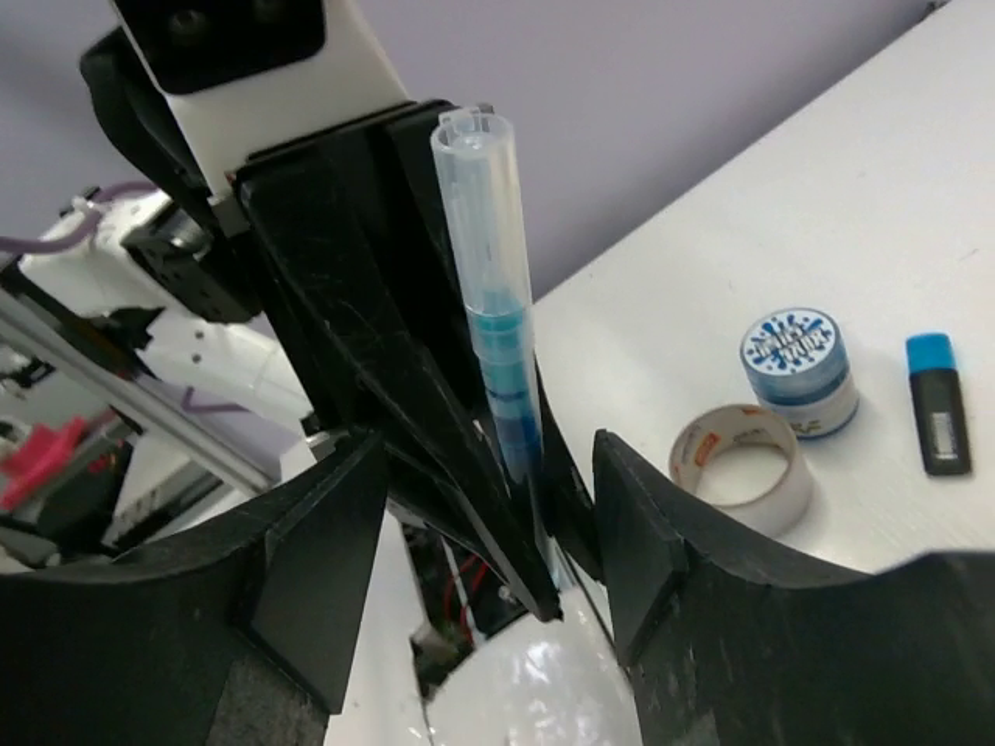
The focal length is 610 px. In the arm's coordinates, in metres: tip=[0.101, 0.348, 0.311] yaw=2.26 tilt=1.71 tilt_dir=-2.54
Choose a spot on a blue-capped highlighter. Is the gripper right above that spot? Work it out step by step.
Blue-capped highlighter: pixel (936, 420)
Going straight down, the gripper lands at: (487, 446)
Offset right in the picture ≈ 0.146 m
Offset up in the picture ≈ 0.168 m
Picture right, in the arm's axes = (cos(yaw), sin(yaw)) = (cos(2.26), sin(2.26)) = (-0.636, 0.772)
Picture up, in the arm's axes = (-sin(yaw), cos(yaw)) = (-0.772, -0.636)
Move = offset right * picture right + offset up * picture up = 0.146 * (-0.636, 0.772) + 0.168 * (-0.772, -0.636) = (-0.223, 0.006) m
New position = tip + move = (0.101, 0.348) + (-0.223, 0.006) = (-0.122, 0.354) m
Distance to move = sqrt((-0.223)^2 + 0.006^2) = 0.223 m
Lined up (within 0.02 m)? 0.223 >= 0.02, so no
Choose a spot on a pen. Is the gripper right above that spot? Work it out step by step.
Pen: pixel (498, 311)
Going straight down, the gripper lands at: (487, 446)
Offset right in the picture ≈ 0.033 m
Offset up in the picture ≈ -0.022 m, after correcting for the viewing angle (in raw pixels, the point is above the landing spot)
Picture right, in the arm's axes = (cos(yaw), sin(yaw)) = (cos(2.26), sin(2.26)) = (-0.636, 0.772)
Picture up, in the arm's axes = (-sin(yaw), cos(yaw)) = (-0.772, -0.636)
Move = offset right * picture right + offset up * picture up = 0.033 * (-0.636, 0.772) + (-0.022) * (-0.772, -0.636) = (-0.004, 0.039) m
New position = tip + move = (0.101, 0.348) + (-0.004, 0.039) = (0.097, 0.387) m
Distance to move = sqrt((-0.004)^2 + 0.039^2) = 0.039 m
Lined up (within 0.02 m)? 0.039 >= 0.02, so no
